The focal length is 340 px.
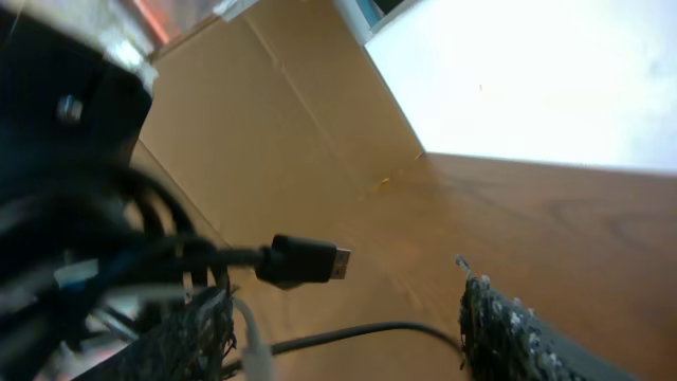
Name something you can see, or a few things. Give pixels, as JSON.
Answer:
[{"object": "black plug", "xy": [308, 260]}, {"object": "thin black cable", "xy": [360, 330]}]

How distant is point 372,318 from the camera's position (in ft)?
1.75

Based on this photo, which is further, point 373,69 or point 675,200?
point 373,69

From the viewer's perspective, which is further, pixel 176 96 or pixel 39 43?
pixel 176 96

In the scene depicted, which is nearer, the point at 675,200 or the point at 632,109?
the point at 675,200

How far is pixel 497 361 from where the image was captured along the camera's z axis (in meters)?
0.07

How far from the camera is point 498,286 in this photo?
0.44 metres

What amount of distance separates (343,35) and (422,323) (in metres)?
0.74

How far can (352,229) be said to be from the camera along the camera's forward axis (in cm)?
85.7

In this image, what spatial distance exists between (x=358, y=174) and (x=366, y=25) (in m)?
0.40

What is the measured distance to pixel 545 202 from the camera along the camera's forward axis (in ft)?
1.72

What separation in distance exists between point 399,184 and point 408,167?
0.290 feet

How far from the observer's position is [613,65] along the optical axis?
413 mm

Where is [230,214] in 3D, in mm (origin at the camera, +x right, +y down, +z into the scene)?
(-277, 68, 904)

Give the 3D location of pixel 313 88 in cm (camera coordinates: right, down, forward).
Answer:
(-5.7, -26.5, 90.8)

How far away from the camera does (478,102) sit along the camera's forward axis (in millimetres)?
675

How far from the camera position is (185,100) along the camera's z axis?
2.738 ft

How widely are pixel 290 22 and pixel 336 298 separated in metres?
0.68
